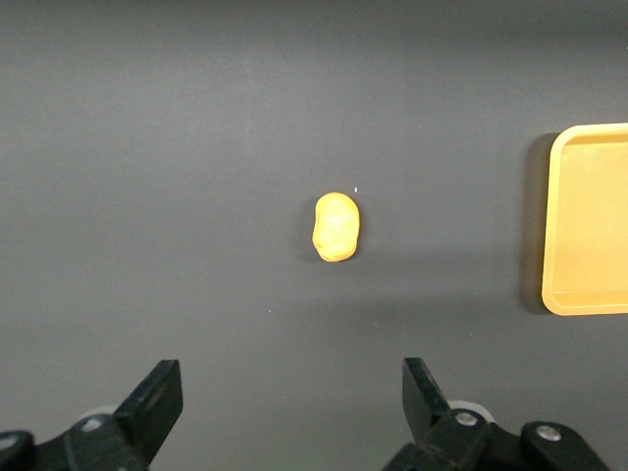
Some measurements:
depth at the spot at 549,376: 58.8 centimeters
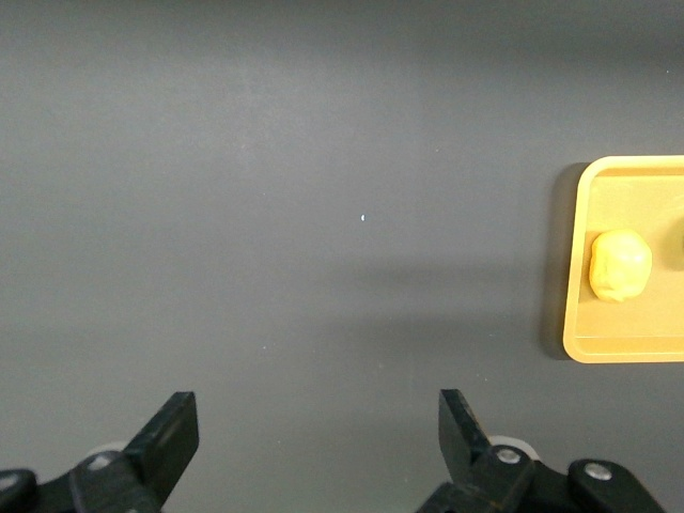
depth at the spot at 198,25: 47.9 centimeters
